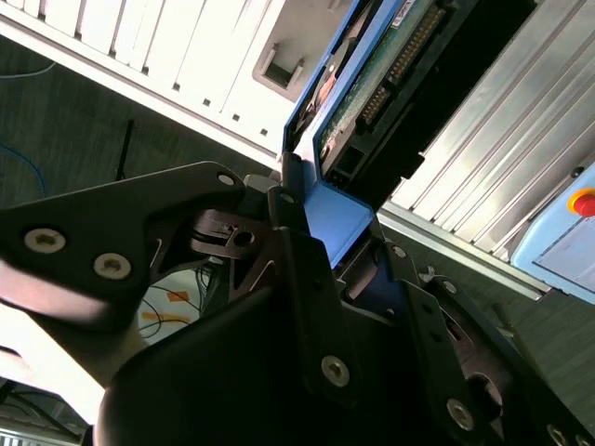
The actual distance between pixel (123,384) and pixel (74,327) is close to 2 centimeters.
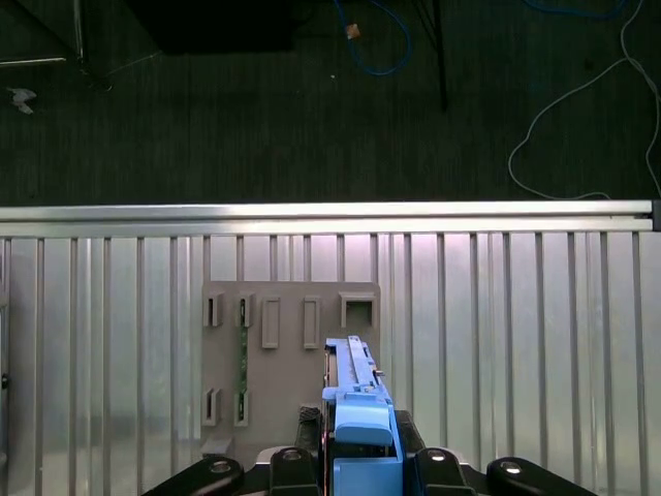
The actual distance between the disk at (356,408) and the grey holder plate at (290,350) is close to 35 centimeters.
